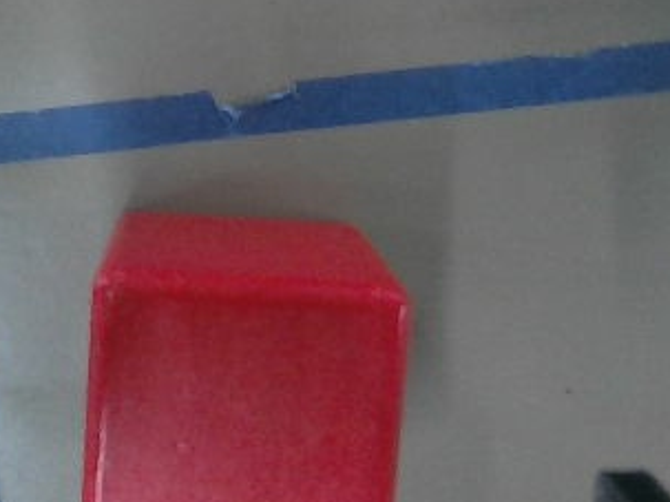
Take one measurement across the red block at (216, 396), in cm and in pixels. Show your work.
Actual size ≈ 4.9 cm
Edges: (90, 390), (401, 407)
Size in pixels = sqrt((401 - 90)^2 + (407 - 390)^2) = 311 px
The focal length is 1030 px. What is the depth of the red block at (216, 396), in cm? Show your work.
Depth = focal length * actual size / size in pixels = 1030 * 4.9 / 311 = 16.2 cm
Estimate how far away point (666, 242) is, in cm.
20.5
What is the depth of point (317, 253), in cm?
18.0
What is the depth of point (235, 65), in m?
0.201
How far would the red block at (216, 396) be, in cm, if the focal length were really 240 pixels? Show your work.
Depth = focal length * actual size / size in pixels = 240 * 4.9 / 311 = 3.8 cm
